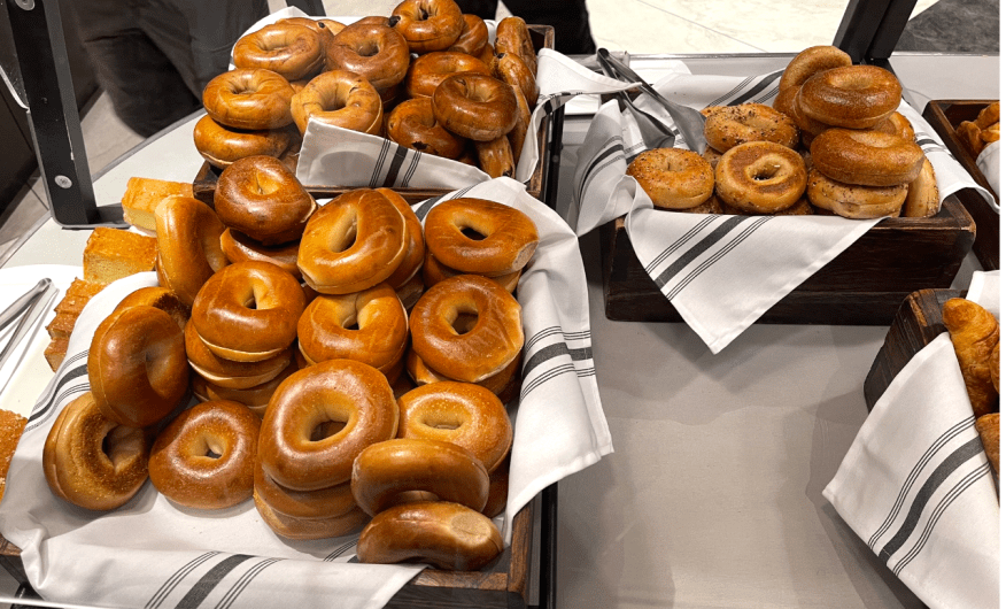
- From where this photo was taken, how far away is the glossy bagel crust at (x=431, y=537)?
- 24.6 inches
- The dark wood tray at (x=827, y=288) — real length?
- 13.3 inches
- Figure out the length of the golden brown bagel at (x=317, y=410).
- 4.3 inches
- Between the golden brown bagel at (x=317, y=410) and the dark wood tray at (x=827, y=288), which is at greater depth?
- The dark wood tray
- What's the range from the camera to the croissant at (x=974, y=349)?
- 28.4 inches
